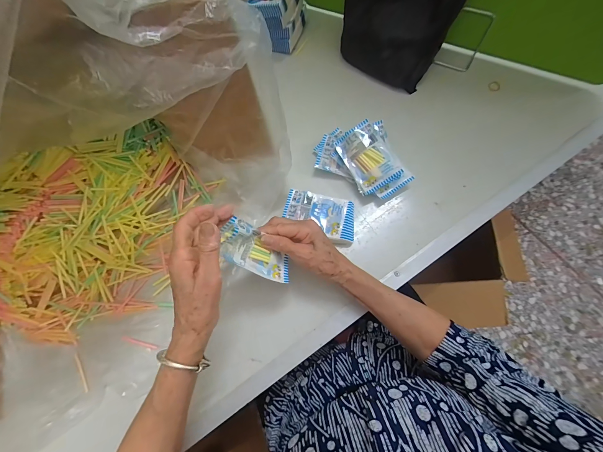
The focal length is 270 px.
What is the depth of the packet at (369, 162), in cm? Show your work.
Opposite edges: (352, 128), (385, 185)
Real size ≈ 10.4 cm
Size in pixels = √((385 − 352)² + (185 − 128)²) = 66 px
Distance = focal length × real size / size in pixels = 270 × 10.4 / 66 = 42.5 cm
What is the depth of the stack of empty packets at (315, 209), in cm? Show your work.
Opposite edges: (282, 212), (354, 229)
Real size ≈ 11.7 cm
Size in pixels = √((354 − 282)² + (229 − 212)²) = 74 px
Distance = focal length × real size / size in pixels = 270 × 11.7 / 74 = 42.7 cm
